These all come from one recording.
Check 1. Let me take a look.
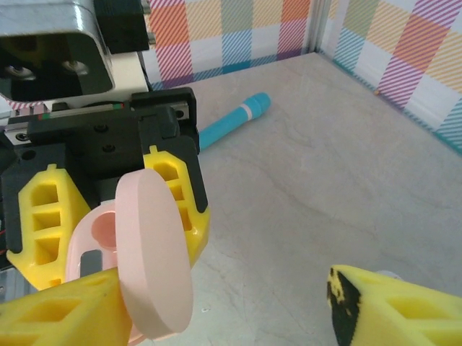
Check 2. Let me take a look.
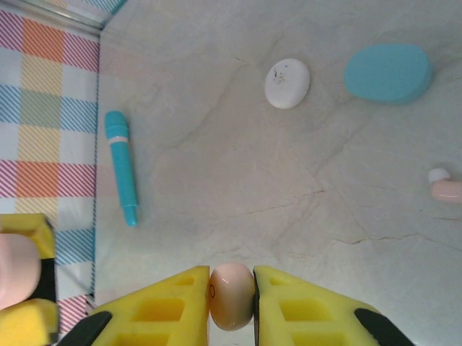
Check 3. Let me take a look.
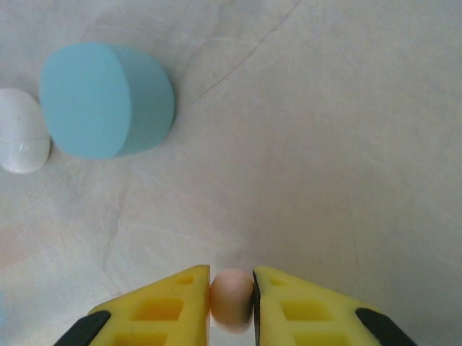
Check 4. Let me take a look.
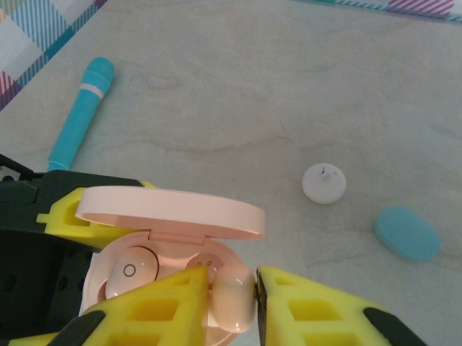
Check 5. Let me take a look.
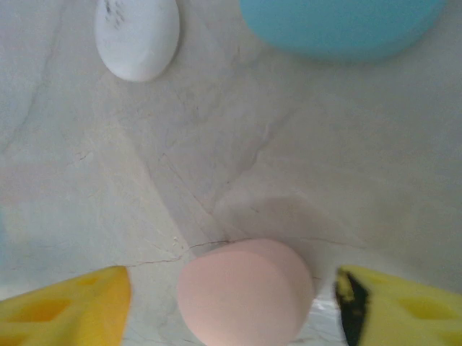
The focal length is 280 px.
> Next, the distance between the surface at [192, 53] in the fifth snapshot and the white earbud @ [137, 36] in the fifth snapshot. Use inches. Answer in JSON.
{"estimate_in": 1.0}
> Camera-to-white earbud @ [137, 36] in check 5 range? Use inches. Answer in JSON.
{"estimate_in": 5.0}
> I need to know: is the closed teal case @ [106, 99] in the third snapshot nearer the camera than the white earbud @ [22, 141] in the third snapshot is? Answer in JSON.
{"estimate": true}
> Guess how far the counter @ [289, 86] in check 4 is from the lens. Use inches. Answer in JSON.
{"estimate_in": 16.6}
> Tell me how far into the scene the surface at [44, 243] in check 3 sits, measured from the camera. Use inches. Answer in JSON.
{"estimate_in": 8.2}
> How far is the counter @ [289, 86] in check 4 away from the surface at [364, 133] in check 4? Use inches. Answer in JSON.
{"estimate_in": 5.1}
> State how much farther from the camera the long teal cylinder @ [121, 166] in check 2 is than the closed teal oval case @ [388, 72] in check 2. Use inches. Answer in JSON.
{"estimate_in": 13.4}
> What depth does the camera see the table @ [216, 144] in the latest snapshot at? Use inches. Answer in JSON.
{"estimate_in": 5.3}
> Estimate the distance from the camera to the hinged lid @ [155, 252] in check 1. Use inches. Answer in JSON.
{"estimate_in": 3.2}
